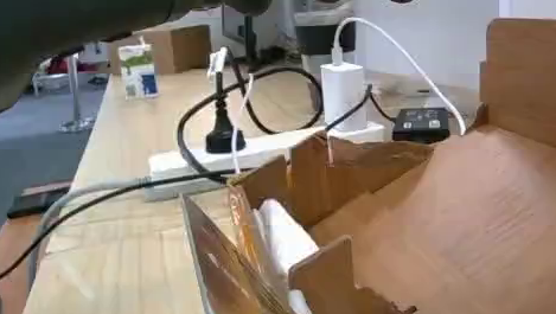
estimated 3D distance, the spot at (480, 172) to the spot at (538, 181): 31 mm.
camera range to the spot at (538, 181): 214 mm.
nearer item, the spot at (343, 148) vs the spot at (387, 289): The spot at (387, 289).
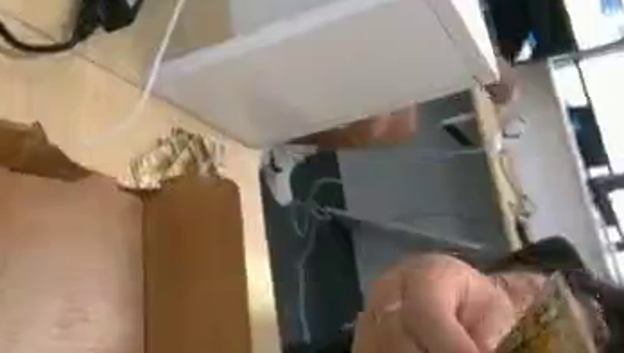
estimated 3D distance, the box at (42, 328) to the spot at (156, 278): 71 mm.
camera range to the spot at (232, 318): 403 mm.
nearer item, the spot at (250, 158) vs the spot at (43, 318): The spot at (43, 318).
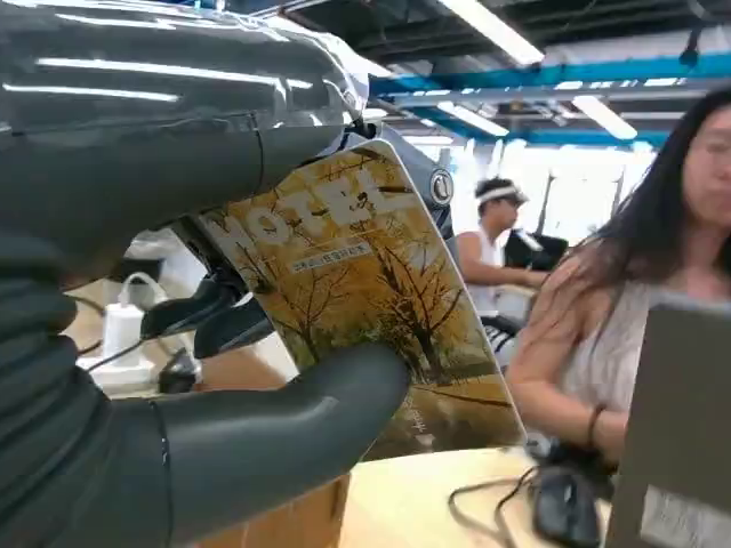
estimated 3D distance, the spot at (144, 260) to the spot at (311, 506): 611 mm.
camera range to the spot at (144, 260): 766 mm.
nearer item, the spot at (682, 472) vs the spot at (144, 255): The spot at (682, 472).
